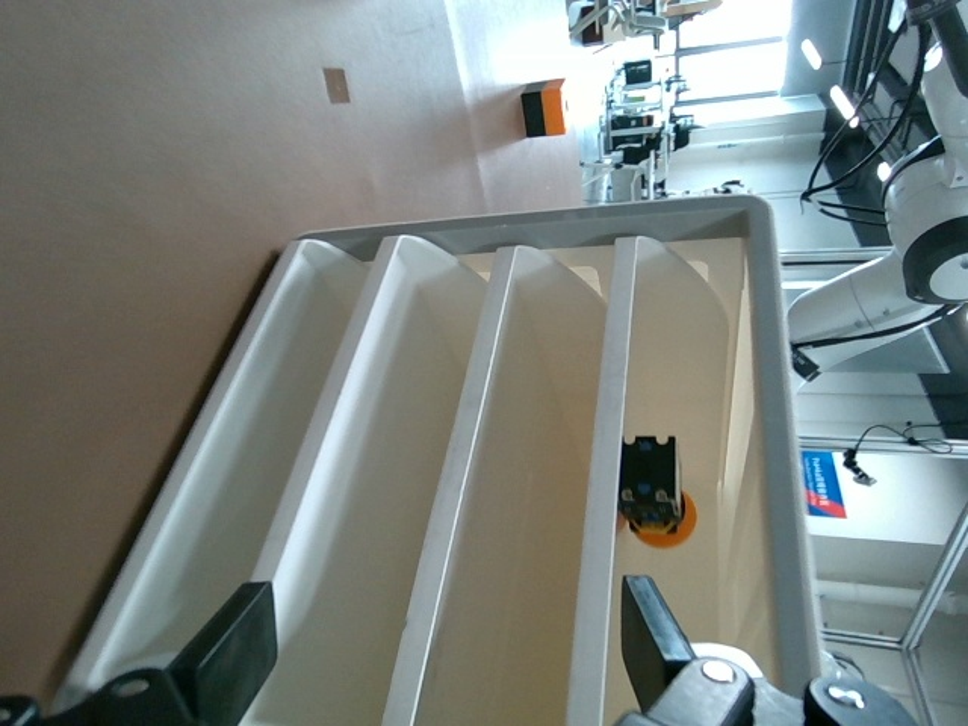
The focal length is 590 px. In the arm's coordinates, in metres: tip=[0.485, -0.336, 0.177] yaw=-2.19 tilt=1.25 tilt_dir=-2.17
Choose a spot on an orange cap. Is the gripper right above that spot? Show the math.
Orange cap: at (688, 521)
Spot straight below the gripper: (4, 530)
Offset right in the picture ≈ 0.184 m
Offset up in the picture ≈ -0.034 m
Picture right, in the arm's axes = (cos(yaw), sin(yaw)) = (cos(-2.19), sin(-2.19)) = (-0.580, -0.814)
Picture up, in the arm's axes = (-sin(yaw), cos(yaw)) = (0.814, -0.580)
Move = offset right × picture right + offset up × picture up = 0.184 × (-0.580, -0.814) + (-0.034) × (0.814, -0.580) = (-0.134, -0.130) m
Goal = tip + move = (0.485, -0.336) + (-0.134, -0.130) = (0.351, -0.466) m
Distance to move = √((-0.134)² + (-0.130)²) = 0.187 m
Lined up (within 0.02 m)? 0.187 ≥ 0.02, so no
